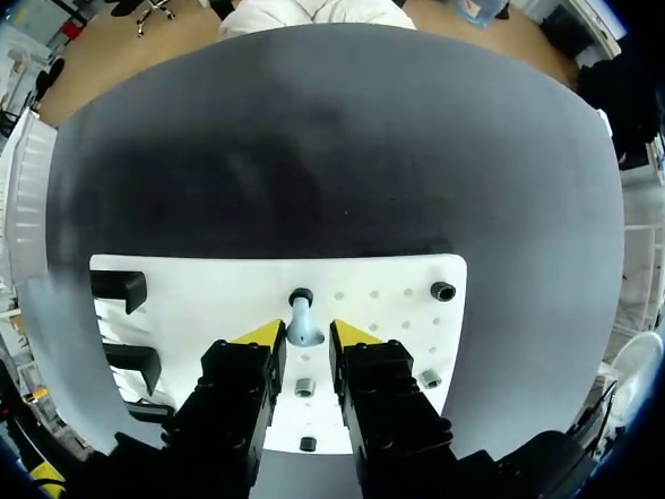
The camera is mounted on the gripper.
Estimate how far from the lens the spot at pixel (x=389, y=136) is.
=> 13.4 cm.
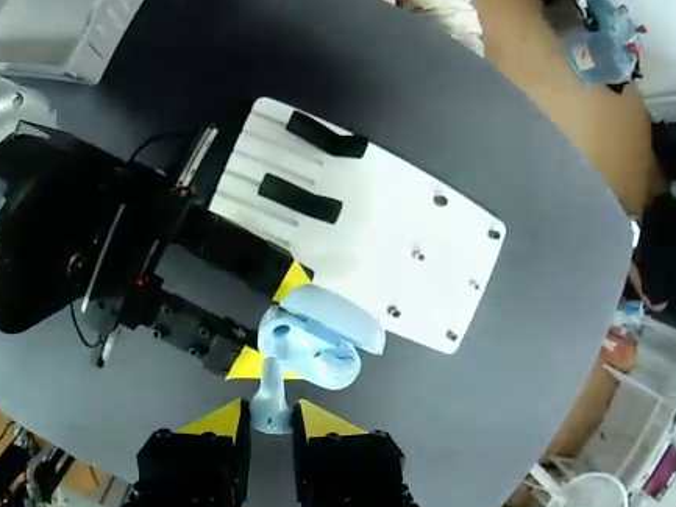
Estimate how far from the lens the pale earbud at (x=267, y=392) is.
=> 9.8 cm.
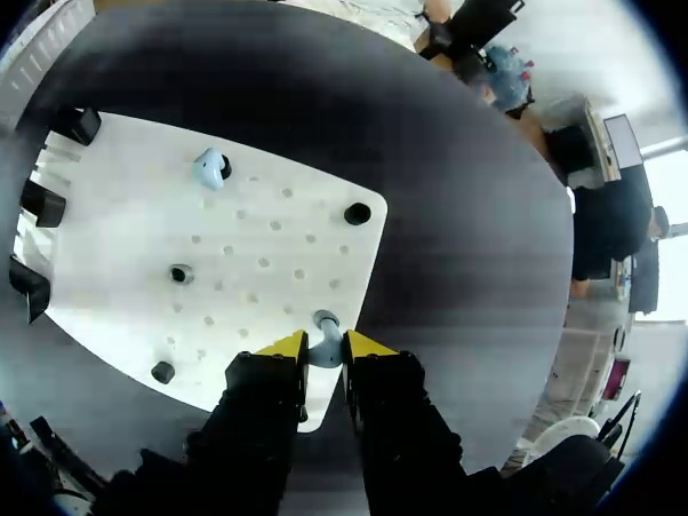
Estimate how far from the lens the earbud at (x=326, y=320) is.
=> 11.7 cm.
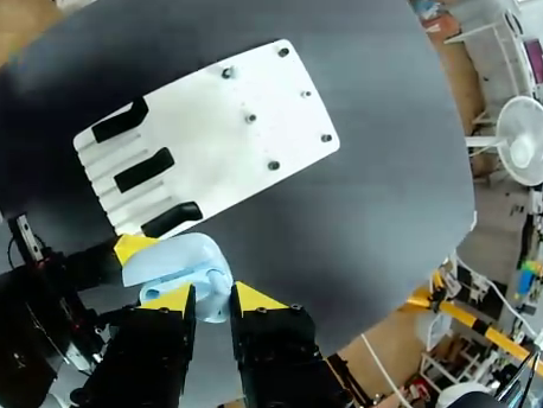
Estimate how far from the lens the open case at (x=174, y=268) is.
=> 11.0 cm.
